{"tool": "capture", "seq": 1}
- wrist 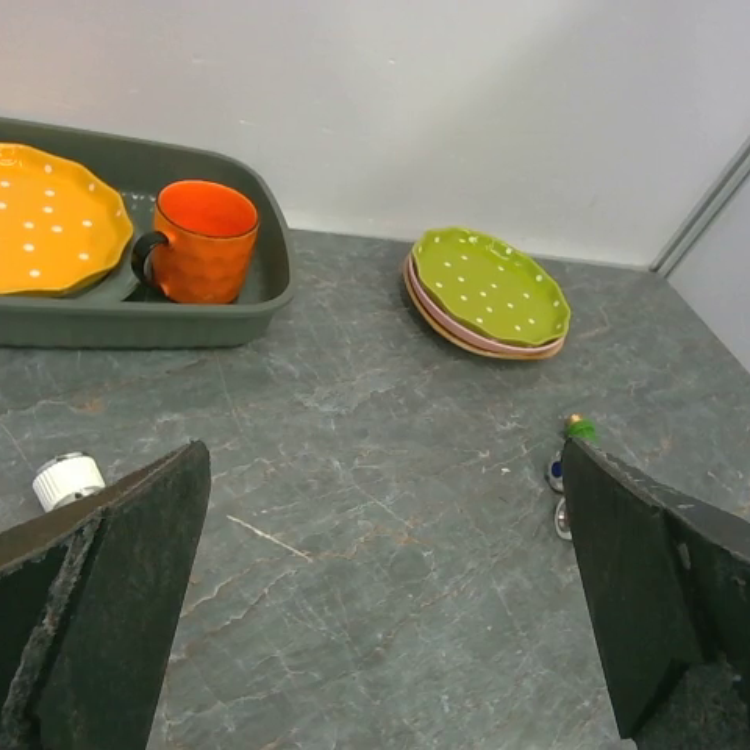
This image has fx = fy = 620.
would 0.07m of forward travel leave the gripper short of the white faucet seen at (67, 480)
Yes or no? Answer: Yes
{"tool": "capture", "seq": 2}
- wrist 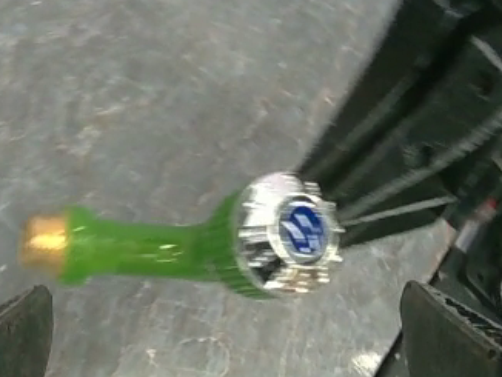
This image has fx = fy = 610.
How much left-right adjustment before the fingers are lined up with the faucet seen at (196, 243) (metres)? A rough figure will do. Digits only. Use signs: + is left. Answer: +0.01
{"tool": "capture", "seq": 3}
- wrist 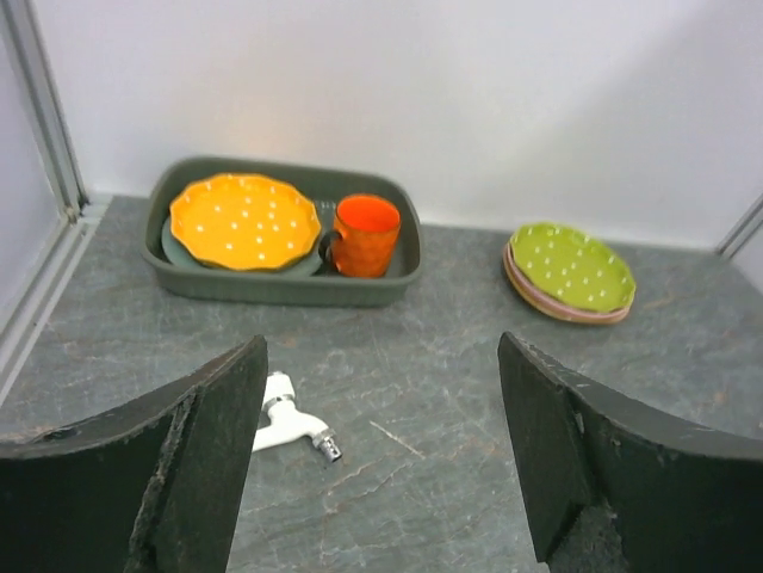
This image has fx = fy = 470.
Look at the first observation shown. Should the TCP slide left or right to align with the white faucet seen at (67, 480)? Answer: left
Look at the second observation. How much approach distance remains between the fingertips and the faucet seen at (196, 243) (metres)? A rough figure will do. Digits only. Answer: 0.04
